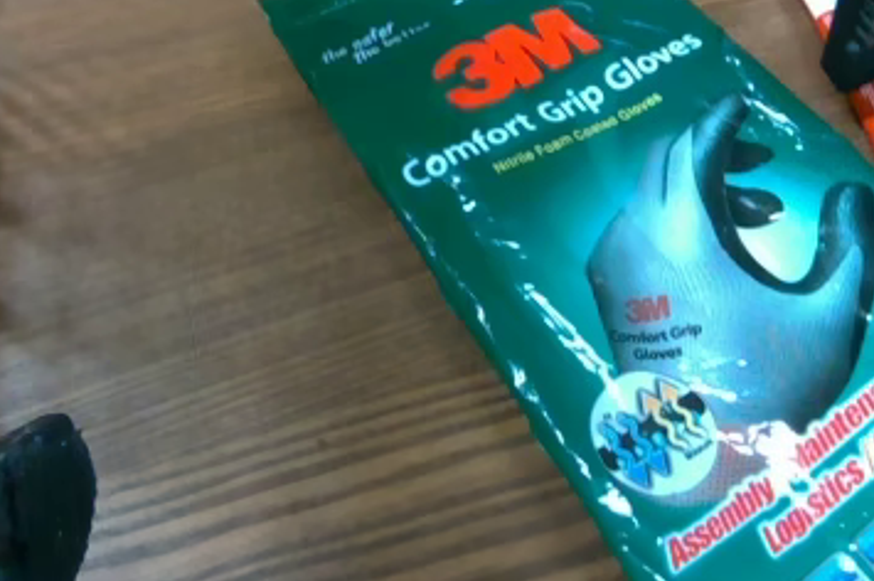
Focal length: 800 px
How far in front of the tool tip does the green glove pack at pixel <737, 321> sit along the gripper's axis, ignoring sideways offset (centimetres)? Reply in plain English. Roughly 10.6 cm ahead of the tips.
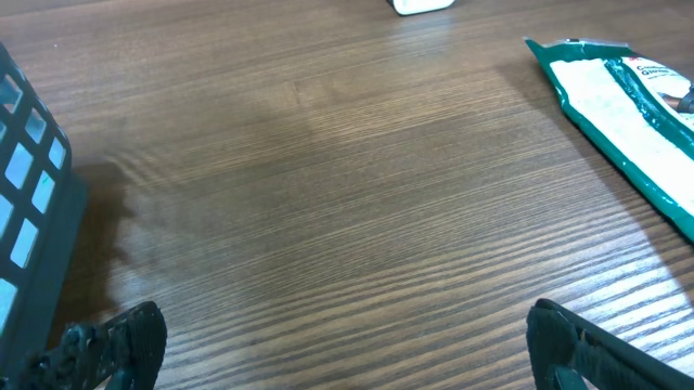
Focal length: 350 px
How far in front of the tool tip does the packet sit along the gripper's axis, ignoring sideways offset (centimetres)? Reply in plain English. Roughly 24.3 cm ahead of the tips.
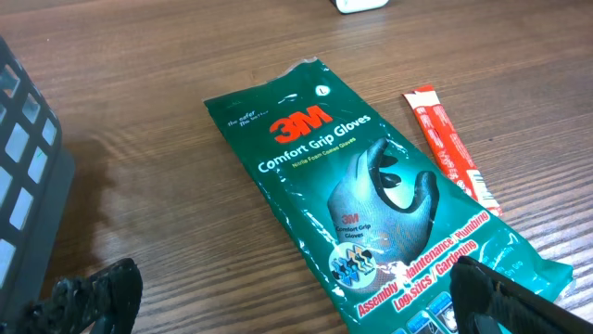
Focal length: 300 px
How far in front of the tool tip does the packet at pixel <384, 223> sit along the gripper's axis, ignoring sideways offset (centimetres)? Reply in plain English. Roughly 10.6 cm ahead of the tips.
